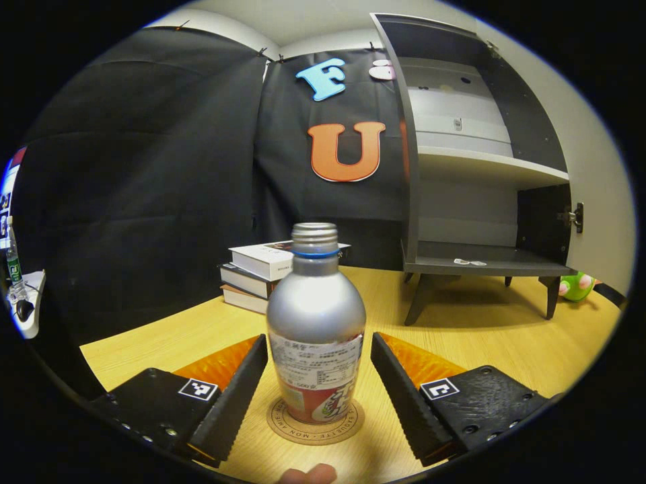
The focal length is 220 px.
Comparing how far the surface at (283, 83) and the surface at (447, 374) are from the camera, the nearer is the surface at (447, 374).
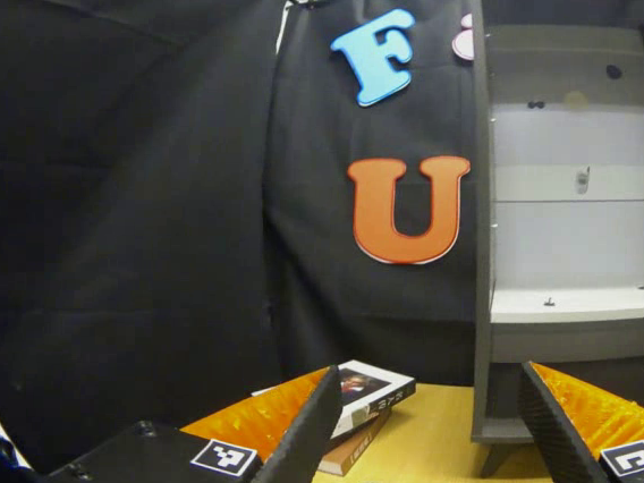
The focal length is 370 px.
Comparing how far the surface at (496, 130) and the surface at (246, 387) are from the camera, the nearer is the surface at (496, 130).
